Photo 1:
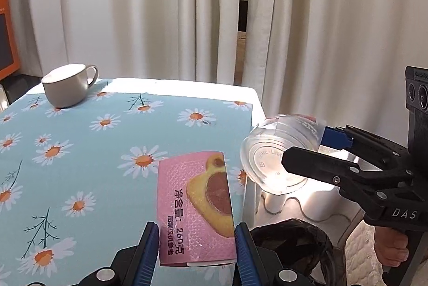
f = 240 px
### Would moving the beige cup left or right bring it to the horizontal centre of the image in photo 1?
right

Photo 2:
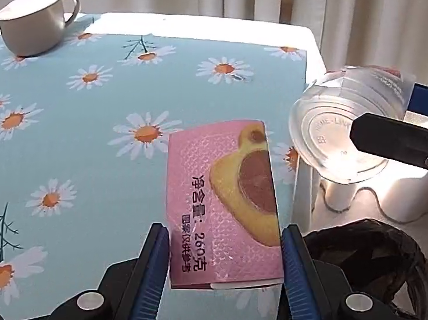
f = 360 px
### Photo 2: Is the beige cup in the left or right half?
left

